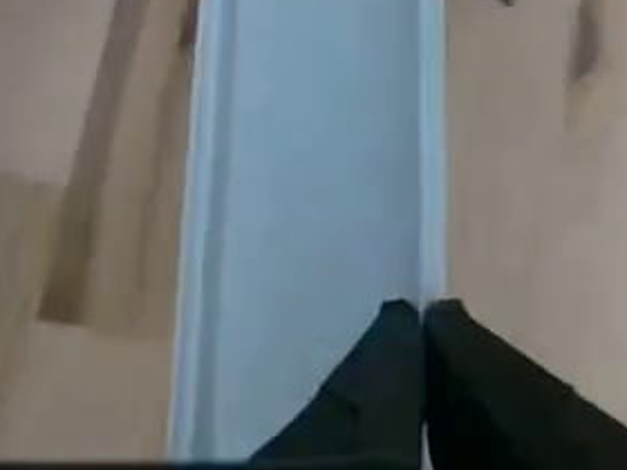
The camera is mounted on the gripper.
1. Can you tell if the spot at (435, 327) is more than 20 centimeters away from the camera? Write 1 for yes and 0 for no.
0
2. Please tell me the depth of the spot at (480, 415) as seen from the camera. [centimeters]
about 7.5 centimeters
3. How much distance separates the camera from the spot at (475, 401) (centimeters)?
about 7.7 centimeters
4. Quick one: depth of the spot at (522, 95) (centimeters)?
about 21.5 centimeters
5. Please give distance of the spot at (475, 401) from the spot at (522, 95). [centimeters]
about 15.8 centimeters
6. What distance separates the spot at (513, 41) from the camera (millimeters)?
about 215 millimeters
